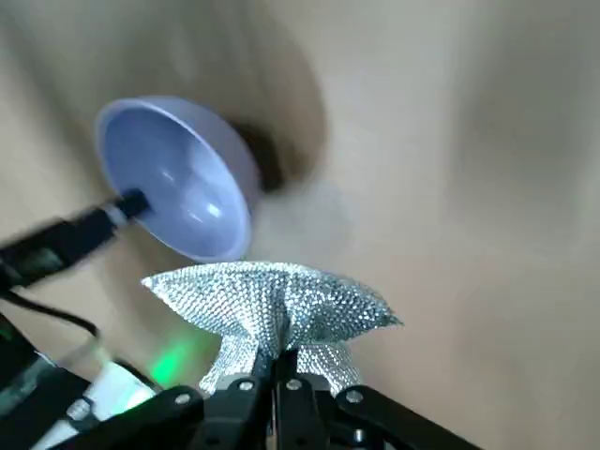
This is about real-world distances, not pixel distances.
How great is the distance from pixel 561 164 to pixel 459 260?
9.3 cm

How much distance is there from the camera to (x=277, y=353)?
0.129m

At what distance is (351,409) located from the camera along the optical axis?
9.8cm

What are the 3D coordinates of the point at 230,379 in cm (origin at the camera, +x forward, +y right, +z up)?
(11.3, -2.2, -4.8)

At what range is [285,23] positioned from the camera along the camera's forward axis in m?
0.224

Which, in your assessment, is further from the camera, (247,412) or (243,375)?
(243,375)

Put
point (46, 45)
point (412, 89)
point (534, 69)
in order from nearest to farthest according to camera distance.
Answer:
point (534, 69) < point (412, 89) < point (46, 45)

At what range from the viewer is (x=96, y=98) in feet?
1.133

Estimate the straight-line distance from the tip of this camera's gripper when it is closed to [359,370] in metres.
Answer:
0.283

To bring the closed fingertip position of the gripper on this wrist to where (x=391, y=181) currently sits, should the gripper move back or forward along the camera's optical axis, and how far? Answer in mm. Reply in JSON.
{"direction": "forward", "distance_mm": 98}

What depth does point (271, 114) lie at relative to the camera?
267mm

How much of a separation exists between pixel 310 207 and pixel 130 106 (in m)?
0.152

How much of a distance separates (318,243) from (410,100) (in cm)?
14.7

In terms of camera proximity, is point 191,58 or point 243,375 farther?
point 191,58

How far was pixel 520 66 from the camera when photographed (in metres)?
0.183

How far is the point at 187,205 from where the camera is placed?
33.9 centimetres

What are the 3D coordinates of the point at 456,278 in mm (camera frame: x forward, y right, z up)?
(277, 119, -40)

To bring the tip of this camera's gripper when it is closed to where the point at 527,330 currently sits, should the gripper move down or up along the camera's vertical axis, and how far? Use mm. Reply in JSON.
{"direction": "down", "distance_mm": 25}

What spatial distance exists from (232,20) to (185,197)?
0.526 ft

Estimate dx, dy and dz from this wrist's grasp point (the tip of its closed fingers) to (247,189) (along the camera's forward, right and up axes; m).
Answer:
(0.090, -0.027, 0.079)

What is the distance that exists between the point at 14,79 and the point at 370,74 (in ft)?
1.288

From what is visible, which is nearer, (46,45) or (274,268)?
(274,268)

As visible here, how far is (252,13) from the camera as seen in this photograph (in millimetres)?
229

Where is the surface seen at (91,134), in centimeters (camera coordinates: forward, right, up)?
(38.2, -22.2, 9.8)

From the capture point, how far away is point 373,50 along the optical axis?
210 millimetres

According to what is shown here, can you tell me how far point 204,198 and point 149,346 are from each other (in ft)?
1.537

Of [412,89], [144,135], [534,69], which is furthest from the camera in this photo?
[144,135]
